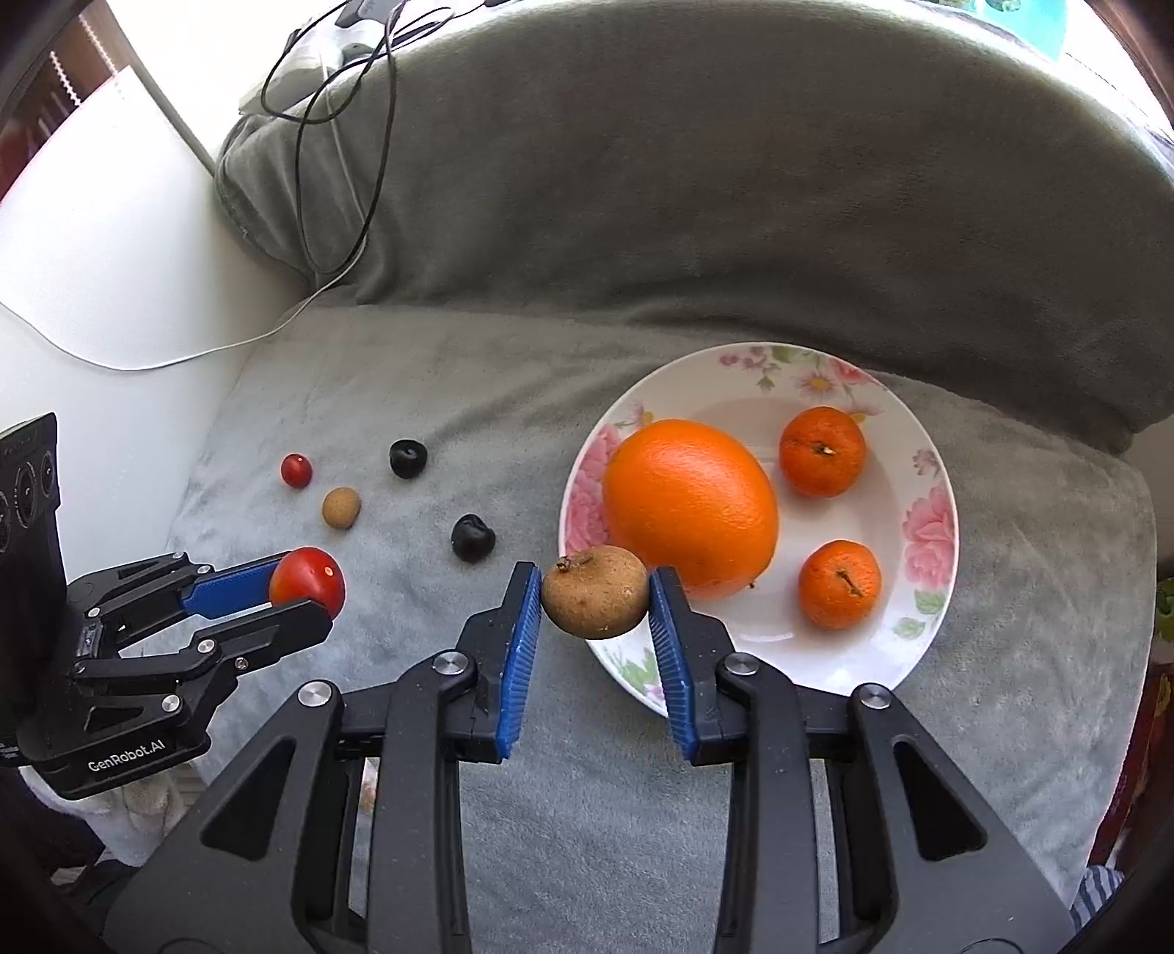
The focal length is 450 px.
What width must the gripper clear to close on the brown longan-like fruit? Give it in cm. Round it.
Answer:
3cm
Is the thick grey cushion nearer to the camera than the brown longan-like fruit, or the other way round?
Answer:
the brown longan-like fruit
